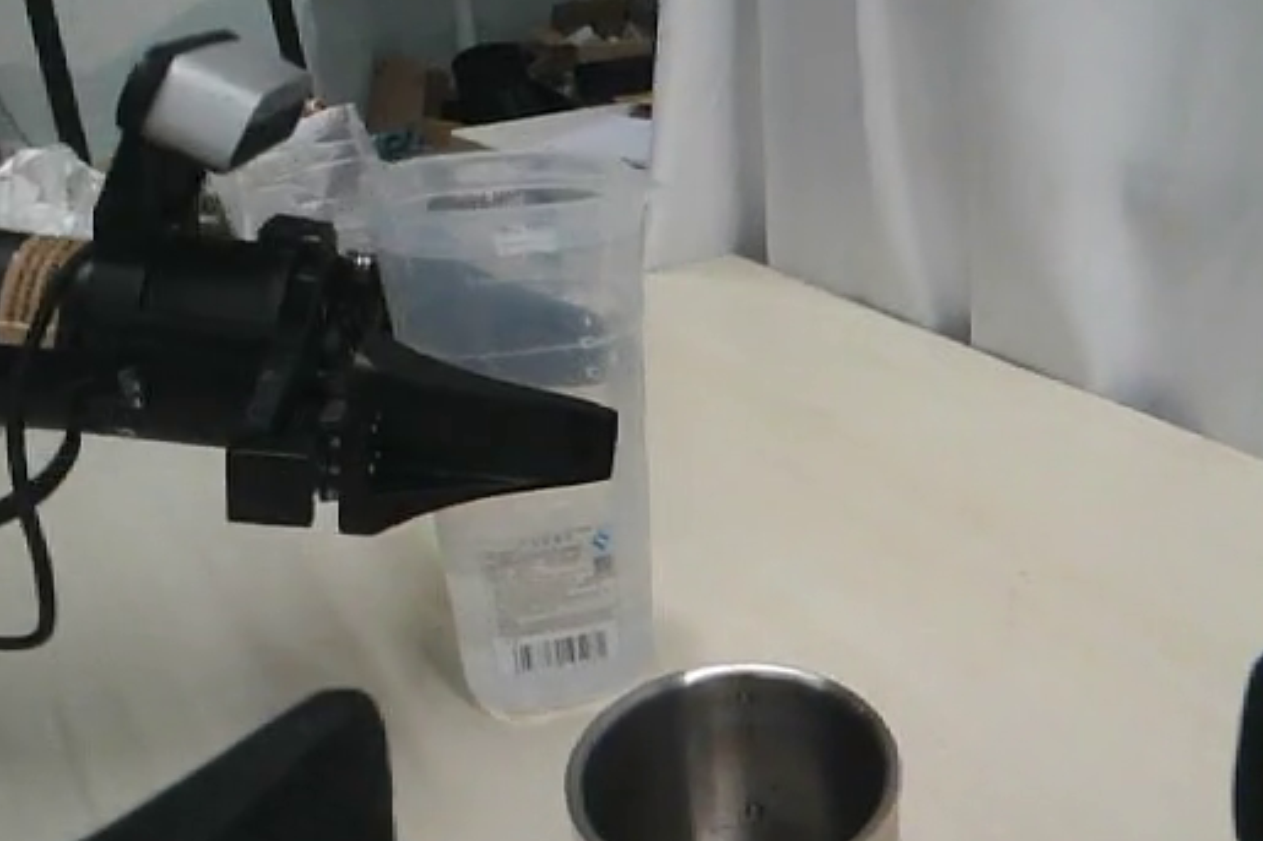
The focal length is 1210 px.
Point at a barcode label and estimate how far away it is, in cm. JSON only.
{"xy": [545, 653], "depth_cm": 38.2}
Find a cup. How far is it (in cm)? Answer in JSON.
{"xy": [734, 788], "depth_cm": 29.9}
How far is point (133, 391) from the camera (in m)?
0.320
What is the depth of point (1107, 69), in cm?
54.9
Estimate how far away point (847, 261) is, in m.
0.740
